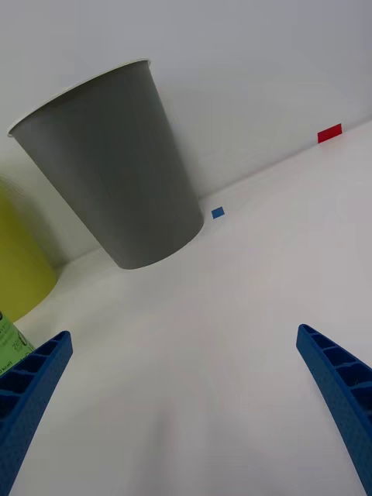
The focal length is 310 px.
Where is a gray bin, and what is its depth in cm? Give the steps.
Location: (116, 171)
Edge pixels: (73, 87), (152, 263)
Apparent size = sqrt((152 - 73)^2 + (263 - 87)^2) = 193 px
Physical size: about 22.9 cm
Depth = focal length * physical size / apparent size = 310 * 22.9 / 193 = 36.8 cm
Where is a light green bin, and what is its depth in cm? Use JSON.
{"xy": [18, 263], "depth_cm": 46.2}
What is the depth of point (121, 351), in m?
0.287
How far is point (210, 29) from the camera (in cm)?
46.5
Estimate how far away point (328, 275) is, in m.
0.249
